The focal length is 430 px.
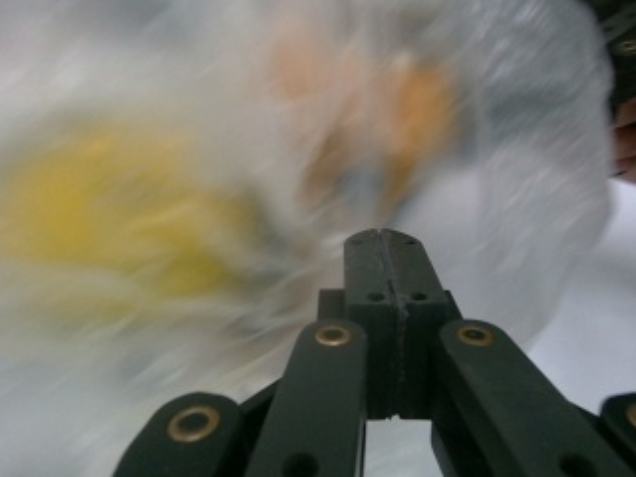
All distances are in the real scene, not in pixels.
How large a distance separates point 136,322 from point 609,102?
19.8 cm

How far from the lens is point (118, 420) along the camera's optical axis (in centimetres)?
15.9

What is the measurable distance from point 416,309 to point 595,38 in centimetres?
13.1

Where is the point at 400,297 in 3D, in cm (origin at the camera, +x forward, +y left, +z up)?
(8.0, -1.6, -1.1)

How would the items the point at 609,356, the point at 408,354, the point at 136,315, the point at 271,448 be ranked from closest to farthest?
the point at 271,448, the point at 408,354, the point at 136,315, the point at 609,356

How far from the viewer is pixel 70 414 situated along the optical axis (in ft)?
0.52

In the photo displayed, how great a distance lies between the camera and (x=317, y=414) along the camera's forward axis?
0.05 m

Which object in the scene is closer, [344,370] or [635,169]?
[344,370]

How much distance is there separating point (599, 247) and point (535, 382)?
0.31 m

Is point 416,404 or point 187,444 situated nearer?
point 187,444

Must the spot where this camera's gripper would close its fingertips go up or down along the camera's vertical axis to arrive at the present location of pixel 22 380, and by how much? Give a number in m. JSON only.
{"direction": "down", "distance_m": 0.044}

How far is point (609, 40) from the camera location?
14.3 centimetres

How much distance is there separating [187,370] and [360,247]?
9.7 cm

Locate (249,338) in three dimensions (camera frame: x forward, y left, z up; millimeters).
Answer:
(172, 27, -40)

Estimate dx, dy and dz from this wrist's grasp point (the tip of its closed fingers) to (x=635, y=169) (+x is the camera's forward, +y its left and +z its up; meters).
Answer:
(0.108, -0.154, 0.044)

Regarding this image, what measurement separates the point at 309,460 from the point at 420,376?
0.04 m

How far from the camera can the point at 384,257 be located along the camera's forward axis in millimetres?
98

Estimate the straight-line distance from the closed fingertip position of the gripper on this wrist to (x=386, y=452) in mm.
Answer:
97

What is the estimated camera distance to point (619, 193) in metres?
0.39

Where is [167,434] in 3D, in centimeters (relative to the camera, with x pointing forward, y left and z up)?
(5.5, 1.9, -2.5)

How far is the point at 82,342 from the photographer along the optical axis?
6.46 inches

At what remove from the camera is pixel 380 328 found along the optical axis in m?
0.08

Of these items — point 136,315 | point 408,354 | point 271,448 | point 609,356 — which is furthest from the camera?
point 609,356

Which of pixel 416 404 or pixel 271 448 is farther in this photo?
pixel 416 404

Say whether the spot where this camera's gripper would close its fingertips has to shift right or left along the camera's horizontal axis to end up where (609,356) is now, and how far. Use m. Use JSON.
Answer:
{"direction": "right", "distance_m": 0.151}

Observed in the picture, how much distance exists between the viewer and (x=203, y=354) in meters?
0.17
